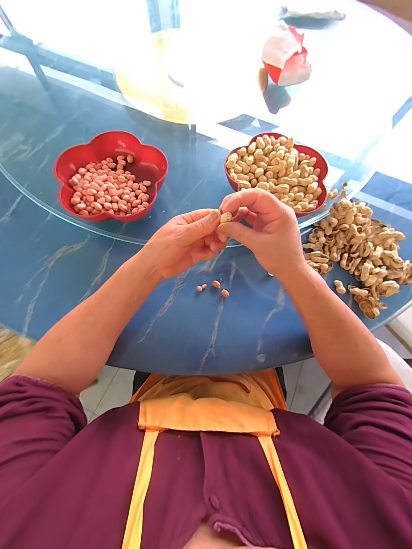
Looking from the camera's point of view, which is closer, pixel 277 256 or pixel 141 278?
pixel 277 256

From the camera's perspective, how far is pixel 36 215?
400mm

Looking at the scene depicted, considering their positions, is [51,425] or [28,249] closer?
[51,425]

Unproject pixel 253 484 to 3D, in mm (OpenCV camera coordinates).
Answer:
(48, 212, 212)

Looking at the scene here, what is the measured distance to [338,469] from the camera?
0.201 metres

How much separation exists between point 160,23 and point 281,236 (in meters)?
2.199

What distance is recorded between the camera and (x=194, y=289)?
365 millimetres

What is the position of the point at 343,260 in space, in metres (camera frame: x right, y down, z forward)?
(0.249, -0.025, 0.380)

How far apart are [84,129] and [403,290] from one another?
0.717 meters

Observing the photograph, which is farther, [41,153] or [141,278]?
[41,153]

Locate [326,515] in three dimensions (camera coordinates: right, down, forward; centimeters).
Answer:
(10.2, 20.4, 17.8)

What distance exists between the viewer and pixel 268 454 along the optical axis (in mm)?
236

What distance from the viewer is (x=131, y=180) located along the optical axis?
379 mm

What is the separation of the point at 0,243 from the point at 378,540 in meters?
0.598

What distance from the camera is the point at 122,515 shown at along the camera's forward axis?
17.3 centimetres

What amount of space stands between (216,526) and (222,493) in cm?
3.0

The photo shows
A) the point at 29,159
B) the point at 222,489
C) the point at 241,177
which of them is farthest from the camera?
the point at 29,159

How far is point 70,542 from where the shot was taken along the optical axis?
0.488 feet

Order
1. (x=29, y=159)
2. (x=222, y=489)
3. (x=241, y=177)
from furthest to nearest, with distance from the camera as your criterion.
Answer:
(x=29, y=159)
(x=241, y=177)
(x=222, y=489)

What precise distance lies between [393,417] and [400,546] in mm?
122

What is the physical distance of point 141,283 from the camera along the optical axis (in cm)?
27.8

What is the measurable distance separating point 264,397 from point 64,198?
1.836 feet

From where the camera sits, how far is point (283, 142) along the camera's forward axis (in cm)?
38.3
